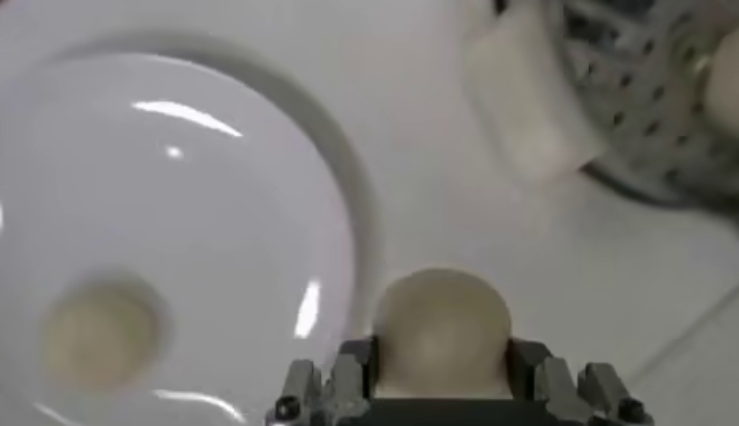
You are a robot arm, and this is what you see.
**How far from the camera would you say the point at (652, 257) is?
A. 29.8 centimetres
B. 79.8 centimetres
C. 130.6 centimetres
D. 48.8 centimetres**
D.

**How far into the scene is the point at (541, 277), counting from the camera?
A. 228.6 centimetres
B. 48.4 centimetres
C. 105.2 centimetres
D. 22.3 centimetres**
B.

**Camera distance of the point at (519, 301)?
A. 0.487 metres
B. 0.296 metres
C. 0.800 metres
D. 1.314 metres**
A.

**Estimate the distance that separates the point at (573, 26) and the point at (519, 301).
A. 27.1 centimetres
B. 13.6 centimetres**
A.

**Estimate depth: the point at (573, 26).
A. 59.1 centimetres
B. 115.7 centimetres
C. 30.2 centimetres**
C.

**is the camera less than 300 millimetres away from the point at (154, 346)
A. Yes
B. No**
B.

